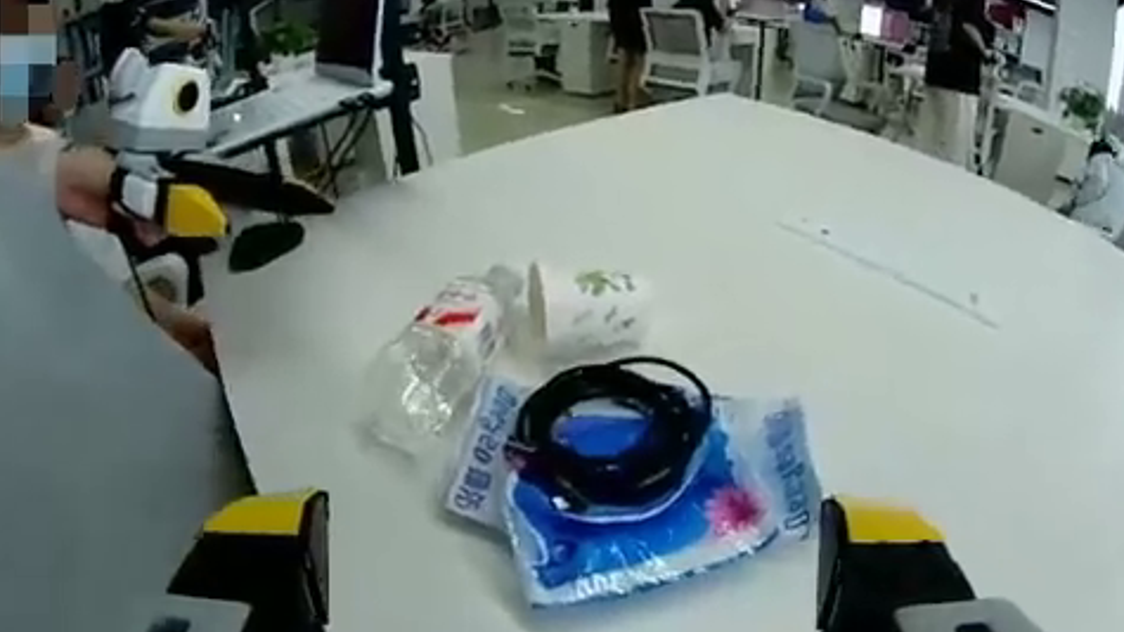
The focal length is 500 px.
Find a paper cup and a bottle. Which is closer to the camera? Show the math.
Paper cup: at (583, 311), depth ≈ 33.8 cm
Bottle: at (427, 370), depth ≈ 30.4 cm
Compare the depths: 30.4 < 33.8
Closer: bottle
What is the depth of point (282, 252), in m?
0.515
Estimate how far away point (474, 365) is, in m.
0.324
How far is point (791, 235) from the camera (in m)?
0.525
